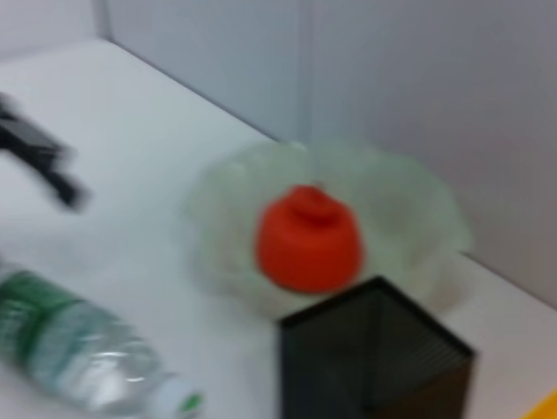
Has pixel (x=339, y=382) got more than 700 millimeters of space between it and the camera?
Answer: No.
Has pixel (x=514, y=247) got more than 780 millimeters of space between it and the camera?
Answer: No.
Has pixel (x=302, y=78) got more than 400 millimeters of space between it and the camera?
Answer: Yes.
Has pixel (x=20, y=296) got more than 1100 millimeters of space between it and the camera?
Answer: No.
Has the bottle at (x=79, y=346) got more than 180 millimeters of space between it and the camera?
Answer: Yes.
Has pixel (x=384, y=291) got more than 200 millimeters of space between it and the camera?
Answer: Yes.
